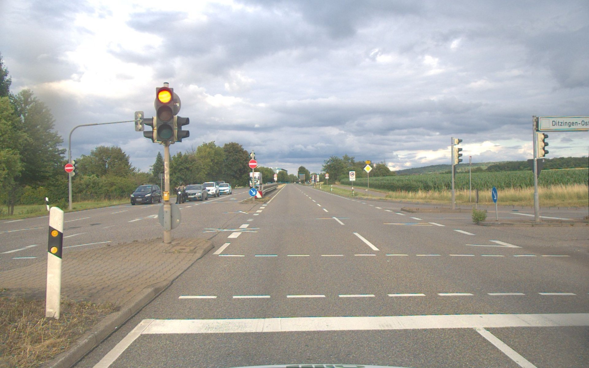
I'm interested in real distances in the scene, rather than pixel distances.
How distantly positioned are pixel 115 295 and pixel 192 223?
13.1m

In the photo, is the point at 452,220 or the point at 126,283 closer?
the point at 126,283

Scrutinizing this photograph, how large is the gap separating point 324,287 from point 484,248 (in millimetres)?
6114

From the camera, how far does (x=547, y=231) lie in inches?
636

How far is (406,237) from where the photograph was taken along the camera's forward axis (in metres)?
13.9

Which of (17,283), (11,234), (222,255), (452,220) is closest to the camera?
(17,283)

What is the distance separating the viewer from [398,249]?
446 inches

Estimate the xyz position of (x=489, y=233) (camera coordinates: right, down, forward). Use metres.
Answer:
(5.90, 1.56, 15.38)

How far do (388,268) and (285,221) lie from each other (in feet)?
36.5

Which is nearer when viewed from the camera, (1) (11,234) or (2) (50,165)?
(1) (11,234)

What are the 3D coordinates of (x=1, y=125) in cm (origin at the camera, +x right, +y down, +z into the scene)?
(-1907, -339, 3173)

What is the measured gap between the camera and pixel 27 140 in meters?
33.7

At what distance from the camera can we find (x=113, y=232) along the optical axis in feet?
52.8

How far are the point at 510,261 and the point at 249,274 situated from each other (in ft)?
17.3

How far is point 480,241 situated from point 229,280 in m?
8.08

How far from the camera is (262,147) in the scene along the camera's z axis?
117 feet

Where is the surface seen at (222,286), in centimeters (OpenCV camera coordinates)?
(-113, 149, 732)

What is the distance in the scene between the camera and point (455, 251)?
36.5ft

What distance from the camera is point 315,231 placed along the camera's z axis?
51.0ft

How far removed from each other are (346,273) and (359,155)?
3896 centimetres

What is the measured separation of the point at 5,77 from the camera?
37.9 m

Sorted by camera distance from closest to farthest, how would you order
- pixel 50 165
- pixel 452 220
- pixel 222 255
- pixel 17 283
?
pixel 17 283 → pixel 222 255 → pixel 452 220 → pixel 50 165

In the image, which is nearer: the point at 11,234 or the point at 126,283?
the point at 126,283
